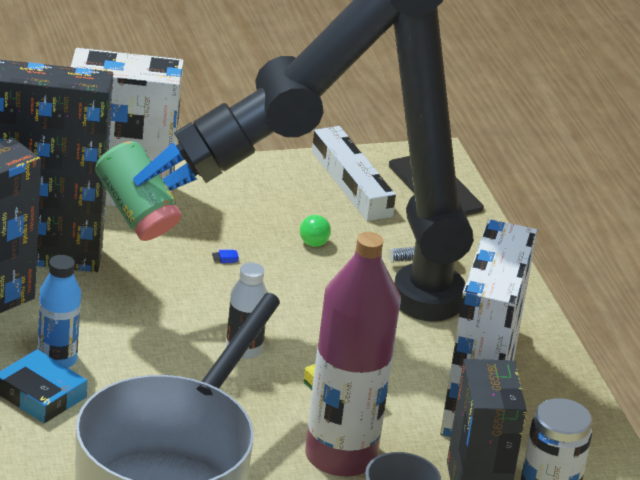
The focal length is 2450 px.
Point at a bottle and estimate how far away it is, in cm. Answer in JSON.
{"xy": [60, 312], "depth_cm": 296.0}
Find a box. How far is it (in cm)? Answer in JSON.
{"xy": [353, 173], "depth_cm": 337.4}
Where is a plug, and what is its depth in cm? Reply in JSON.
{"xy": [226, 256], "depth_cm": 322.7}
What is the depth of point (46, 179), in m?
3.107
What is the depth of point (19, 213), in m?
3.025
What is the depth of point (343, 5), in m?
5.627
